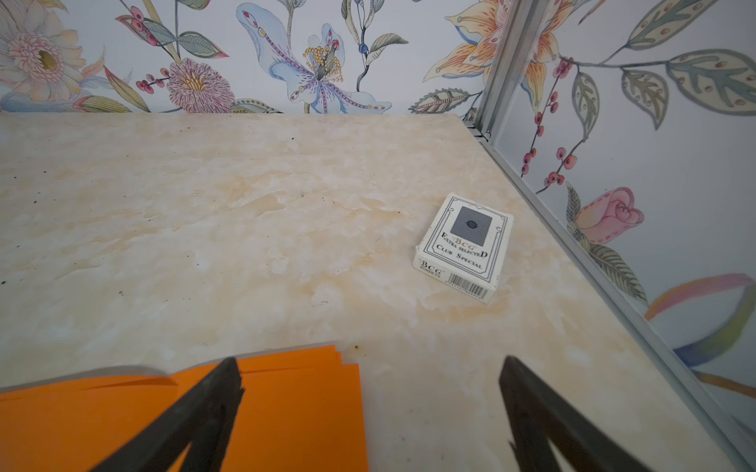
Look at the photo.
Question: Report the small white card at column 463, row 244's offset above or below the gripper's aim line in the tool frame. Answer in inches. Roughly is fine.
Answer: Go 1 inch down.

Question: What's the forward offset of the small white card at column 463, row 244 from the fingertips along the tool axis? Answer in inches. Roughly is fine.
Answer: Roughly 5 inches ahead of the tips.

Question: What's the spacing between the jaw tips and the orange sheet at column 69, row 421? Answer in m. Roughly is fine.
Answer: 0.17 meters away.

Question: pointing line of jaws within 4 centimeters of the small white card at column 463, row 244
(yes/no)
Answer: no

